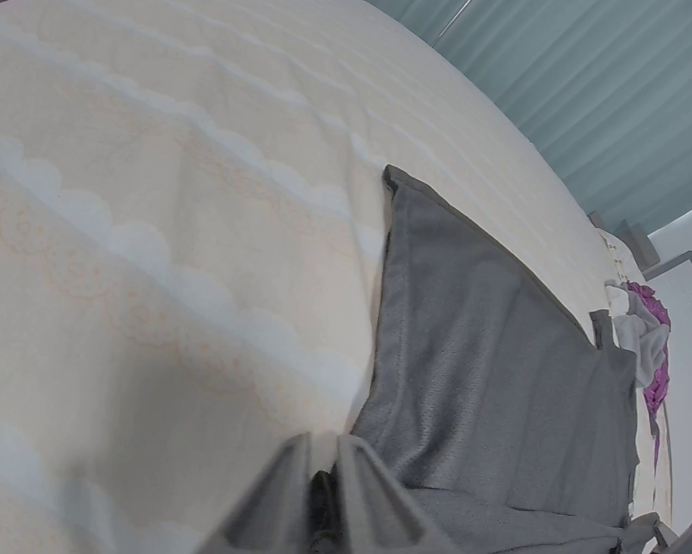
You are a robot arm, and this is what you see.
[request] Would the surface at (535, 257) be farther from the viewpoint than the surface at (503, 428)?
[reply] yes
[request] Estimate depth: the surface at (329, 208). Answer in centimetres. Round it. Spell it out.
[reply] fifteen centimetres
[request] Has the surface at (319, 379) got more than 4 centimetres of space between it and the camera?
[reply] yes
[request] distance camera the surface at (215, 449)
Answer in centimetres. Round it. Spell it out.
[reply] seven centimetres
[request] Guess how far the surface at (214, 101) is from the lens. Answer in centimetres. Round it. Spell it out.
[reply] fourteen centimetres
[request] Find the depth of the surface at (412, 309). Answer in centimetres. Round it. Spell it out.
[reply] fourteen centimetres
